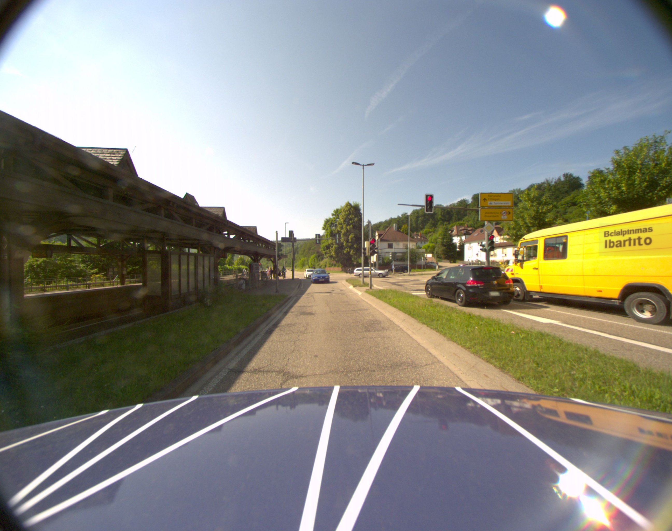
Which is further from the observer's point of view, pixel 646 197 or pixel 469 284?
pixel 646 197

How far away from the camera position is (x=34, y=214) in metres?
4.06

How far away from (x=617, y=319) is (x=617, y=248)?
82.8 inches

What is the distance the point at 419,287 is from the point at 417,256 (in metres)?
39.2

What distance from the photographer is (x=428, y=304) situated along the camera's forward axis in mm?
8493

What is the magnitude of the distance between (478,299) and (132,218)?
406 inches

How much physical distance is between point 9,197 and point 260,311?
5.87 meters

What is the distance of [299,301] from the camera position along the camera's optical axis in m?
11.7

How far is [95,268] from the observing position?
27998 millimetres

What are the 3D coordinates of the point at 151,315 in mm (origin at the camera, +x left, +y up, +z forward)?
(6496, -1647, 8228)

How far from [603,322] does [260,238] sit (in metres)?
23.7

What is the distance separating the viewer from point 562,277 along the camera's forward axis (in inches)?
293

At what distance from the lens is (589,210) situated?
14629 mm

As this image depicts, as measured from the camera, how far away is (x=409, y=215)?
116 feet

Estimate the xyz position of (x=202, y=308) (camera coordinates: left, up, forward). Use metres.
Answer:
(5.14, -1.54, 8.97)

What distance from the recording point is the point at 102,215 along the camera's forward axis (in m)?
5.30

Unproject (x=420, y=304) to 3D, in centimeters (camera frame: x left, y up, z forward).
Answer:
(-302, -131, 857)

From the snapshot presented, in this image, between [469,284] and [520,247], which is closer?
[469,284]

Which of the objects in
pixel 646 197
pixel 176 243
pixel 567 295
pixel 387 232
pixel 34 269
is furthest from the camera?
pixel 387 232

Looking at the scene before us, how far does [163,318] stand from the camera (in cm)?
796

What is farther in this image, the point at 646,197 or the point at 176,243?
the point at 646,197

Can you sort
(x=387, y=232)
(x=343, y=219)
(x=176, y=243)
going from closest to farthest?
(x=176, y=243)
(x=343, y=219)
(x=387, y=232)

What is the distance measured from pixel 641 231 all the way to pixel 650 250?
1.72 feet
